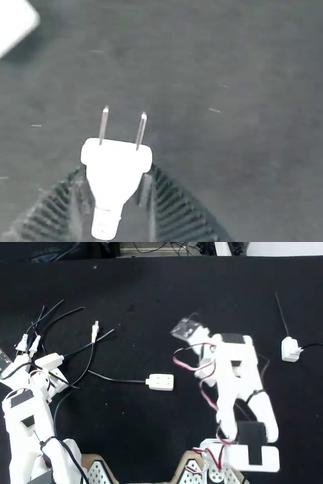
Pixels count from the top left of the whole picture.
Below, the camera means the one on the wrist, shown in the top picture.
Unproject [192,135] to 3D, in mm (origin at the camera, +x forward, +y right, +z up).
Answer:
(154, 15, -7)

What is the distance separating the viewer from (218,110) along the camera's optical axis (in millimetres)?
151

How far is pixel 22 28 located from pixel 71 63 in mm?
23

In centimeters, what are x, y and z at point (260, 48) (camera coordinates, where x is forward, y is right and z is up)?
(14.2, 4.3, 3.2)

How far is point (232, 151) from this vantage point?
16.1cm

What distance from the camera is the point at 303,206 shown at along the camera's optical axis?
0.593 ft

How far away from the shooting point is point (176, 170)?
0.526ft

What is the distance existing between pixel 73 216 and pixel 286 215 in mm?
133

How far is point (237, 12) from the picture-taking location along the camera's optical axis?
0.441ft

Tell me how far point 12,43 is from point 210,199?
0.406 feet

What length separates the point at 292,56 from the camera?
14.5 centimetres

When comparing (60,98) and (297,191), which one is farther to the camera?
(297,191)

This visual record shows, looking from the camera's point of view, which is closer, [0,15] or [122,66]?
[0,15]

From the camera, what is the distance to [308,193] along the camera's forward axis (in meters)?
0.178

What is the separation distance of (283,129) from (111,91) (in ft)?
0.285

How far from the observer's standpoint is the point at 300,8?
138 millimetres
